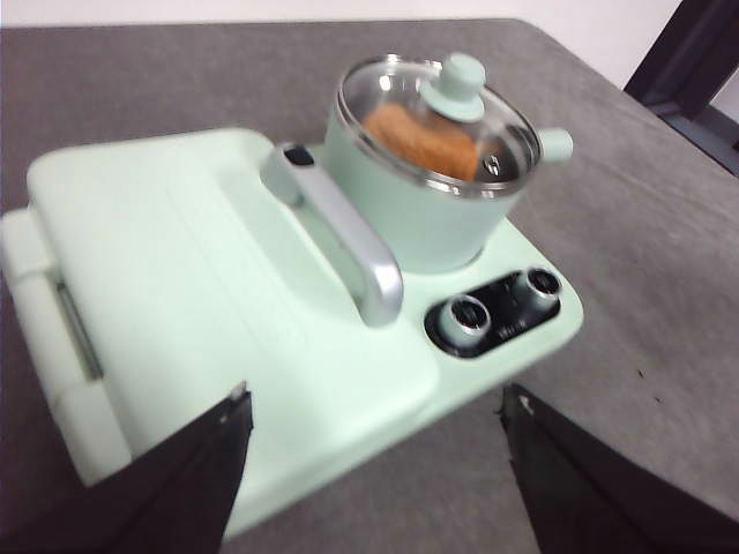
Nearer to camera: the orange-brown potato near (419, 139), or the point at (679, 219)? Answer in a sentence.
The nearer one is the orange-brown potato near (419, 139).
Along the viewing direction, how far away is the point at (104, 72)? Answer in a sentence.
I'd say 541 mm.
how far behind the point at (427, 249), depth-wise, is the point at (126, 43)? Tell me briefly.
by 207 mm
